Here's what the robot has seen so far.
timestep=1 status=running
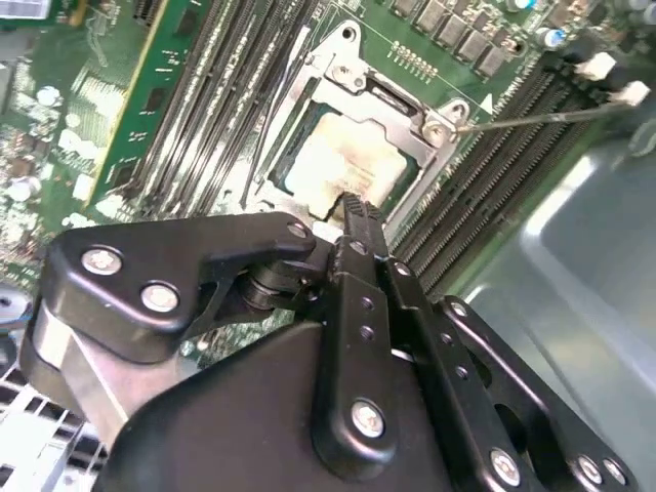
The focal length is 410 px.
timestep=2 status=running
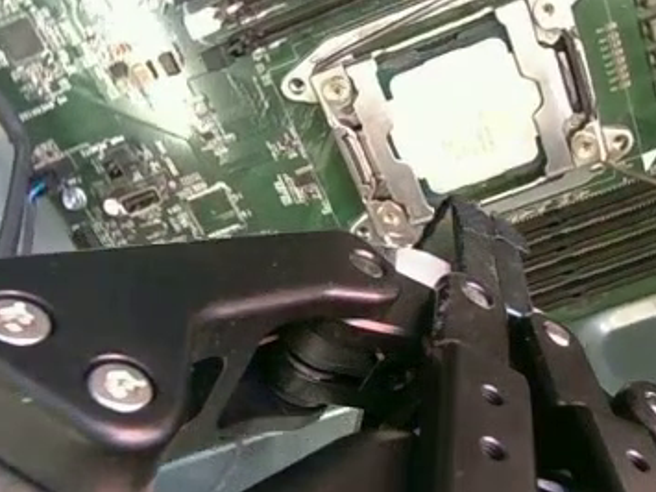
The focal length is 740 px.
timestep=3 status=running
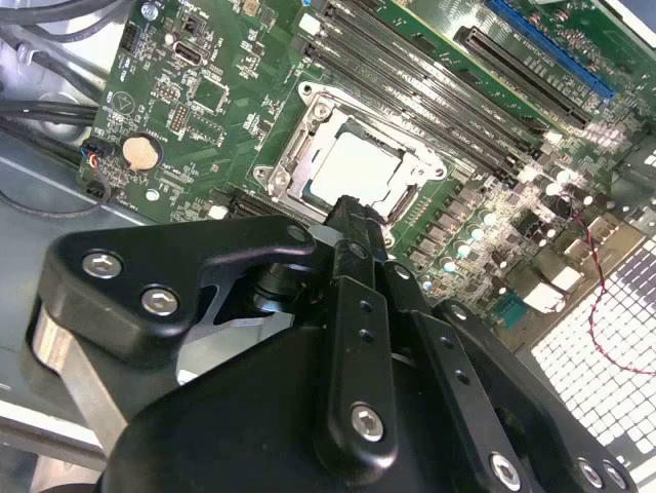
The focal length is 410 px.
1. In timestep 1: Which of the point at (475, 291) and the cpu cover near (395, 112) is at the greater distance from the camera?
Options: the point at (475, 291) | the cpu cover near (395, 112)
the point at (475, 291)
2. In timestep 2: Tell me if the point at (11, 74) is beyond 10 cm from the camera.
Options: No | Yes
Yes
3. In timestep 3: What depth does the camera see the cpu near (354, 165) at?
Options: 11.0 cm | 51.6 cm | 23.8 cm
23.8 cm
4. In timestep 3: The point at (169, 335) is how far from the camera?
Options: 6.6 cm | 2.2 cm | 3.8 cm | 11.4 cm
6.6 cm
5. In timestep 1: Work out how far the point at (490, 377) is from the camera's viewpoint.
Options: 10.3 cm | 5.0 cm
10.3 cm
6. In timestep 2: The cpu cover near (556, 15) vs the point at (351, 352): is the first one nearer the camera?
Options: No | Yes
No
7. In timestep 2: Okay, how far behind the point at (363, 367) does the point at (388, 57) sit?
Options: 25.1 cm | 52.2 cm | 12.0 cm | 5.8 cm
12.0 cm
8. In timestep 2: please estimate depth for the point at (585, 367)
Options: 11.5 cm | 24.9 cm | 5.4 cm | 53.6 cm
11.5 cm
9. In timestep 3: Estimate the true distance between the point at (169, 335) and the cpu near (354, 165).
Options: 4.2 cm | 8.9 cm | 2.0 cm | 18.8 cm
18.8 cm
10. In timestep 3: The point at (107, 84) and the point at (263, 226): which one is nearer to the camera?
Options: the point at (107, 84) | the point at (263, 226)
the point at (263, 226)
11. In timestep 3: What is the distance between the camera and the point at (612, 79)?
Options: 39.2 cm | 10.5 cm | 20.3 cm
20.3 cm
